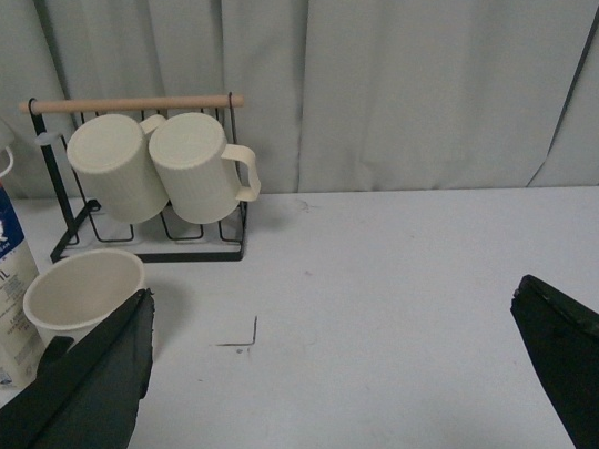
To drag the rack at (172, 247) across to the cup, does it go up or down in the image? up
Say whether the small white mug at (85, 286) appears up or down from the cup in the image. down
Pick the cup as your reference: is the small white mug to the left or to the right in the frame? left
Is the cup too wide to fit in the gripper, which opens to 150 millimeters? No
